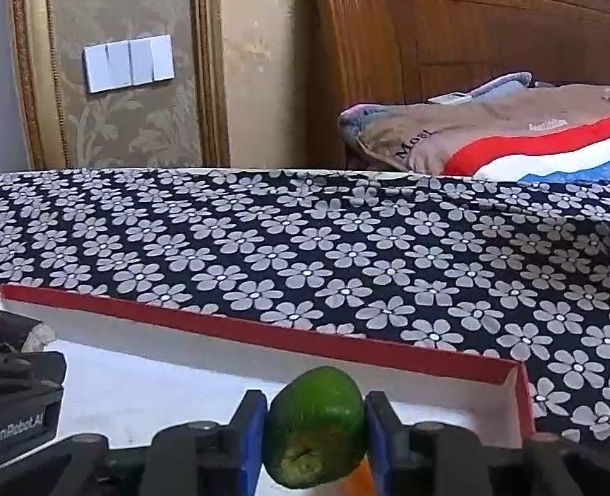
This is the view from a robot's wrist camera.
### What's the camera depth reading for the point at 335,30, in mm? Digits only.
1095

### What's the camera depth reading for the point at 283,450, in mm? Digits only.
123

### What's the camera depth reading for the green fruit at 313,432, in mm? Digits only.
121

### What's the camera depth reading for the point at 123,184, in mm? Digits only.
573

